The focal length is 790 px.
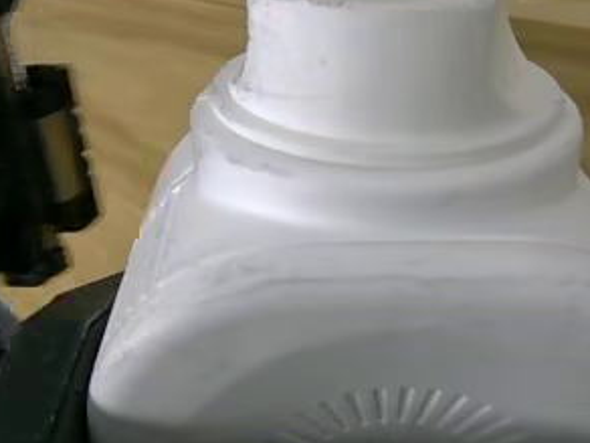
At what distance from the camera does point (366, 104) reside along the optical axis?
6.6cm

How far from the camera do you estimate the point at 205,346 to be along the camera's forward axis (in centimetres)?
6.4

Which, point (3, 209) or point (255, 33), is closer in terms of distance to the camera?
point (255, 33)

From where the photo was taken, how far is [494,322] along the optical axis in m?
0.063

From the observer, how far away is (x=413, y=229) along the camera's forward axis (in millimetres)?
65

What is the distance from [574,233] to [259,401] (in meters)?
0.030

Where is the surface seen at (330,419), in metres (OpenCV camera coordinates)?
(0.003, 0.017, 0.068)

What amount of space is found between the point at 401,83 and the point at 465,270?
1.6cm

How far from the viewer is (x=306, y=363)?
6.5 cm

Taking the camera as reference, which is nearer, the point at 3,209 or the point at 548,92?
the point at 548,92

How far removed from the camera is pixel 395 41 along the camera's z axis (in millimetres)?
64

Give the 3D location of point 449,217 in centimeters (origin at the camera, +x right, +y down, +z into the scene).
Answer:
(1.3, 0.0, 6.5)

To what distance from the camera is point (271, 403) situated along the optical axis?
2.62 inches

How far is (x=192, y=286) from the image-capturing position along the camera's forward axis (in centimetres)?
6.4

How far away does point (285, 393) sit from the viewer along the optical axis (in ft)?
0.217

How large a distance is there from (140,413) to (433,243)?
2.8 centimetres

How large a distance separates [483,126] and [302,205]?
1.7 centimetres

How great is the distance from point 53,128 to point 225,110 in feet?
0.291

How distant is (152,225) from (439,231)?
28 mm

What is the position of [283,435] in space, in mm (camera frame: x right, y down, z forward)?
(-1, 18, 68)
